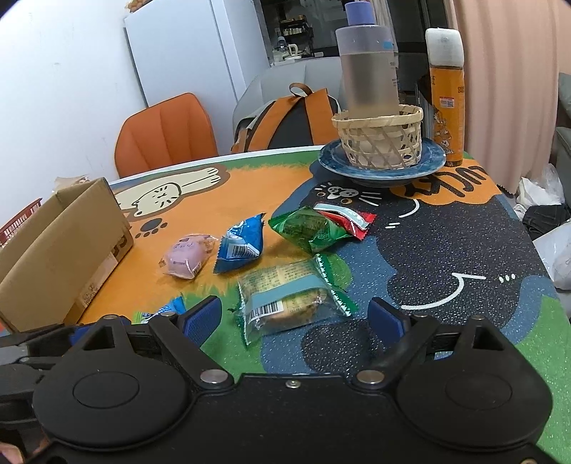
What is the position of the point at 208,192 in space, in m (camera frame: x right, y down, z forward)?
(-0.128, -0.065, 0.389)

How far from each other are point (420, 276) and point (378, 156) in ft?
0.486

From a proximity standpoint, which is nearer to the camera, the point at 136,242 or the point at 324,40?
the point at 136,242

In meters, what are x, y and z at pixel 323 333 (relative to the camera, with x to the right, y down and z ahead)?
(0.021, 0.066, 0.169)

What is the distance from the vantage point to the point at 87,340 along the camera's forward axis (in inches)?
2.51

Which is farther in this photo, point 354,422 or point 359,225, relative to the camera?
point 359,225

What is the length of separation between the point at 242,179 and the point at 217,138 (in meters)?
0.838

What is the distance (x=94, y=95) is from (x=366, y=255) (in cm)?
124.8

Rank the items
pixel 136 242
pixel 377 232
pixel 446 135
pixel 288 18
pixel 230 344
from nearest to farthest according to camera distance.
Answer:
1. pixel 230 344
2. pixel 377 232
3. pixel 446 135
4. pixel 136 242
5. pixel 288 18

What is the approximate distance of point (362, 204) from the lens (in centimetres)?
28.0

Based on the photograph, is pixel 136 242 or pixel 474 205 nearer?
pixel 474 205

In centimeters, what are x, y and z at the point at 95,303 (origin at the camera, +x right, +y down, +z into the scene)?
(-22.2, 7.7, 23.2)

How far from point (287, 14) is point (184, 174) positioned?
3103 millimetres

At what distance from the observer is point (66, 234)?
0.202 metres

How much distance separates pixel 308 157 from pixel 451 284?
307 mm

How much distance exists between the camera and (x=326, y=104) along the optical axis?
0.641 m

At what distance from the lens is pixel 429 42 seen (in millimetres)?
223

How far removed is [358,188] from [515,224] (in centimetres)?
18.8

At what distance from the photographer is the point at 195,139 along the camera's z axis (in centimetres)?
100.6

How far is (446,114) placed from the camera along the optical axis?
27.6cm

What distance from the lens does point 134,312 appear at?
21.4 cm

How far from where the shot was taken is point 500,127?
1.103 metres

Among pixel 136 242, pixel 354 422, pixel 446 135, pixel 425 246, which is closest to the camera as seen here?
pixel 354 422
